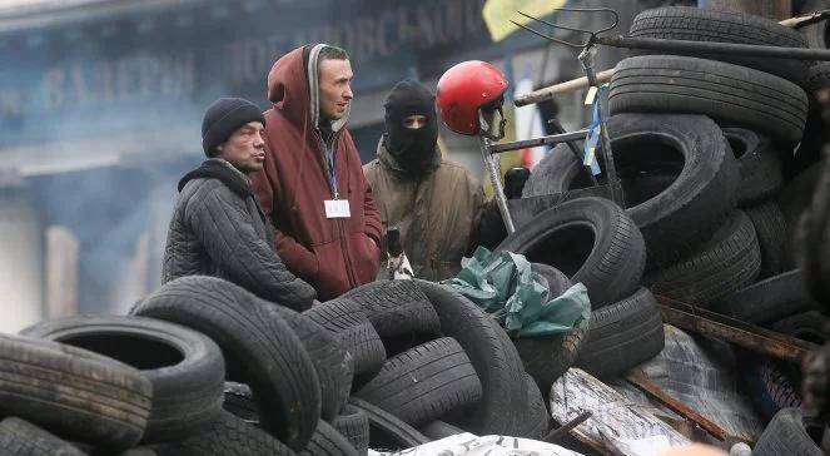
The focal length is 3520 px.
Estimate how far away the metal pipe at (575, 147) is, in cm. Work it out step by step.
Endpoints: (548, 119), (598, 182)
Actual size: about 45.2 cm
Size in the image = sqrt((598 - 548)^2 + (182 - 119)^2) = 80 px
Depth = focal length * actual size / size in the image = 3520 * 45.2 / 80 = 1988.8 cm
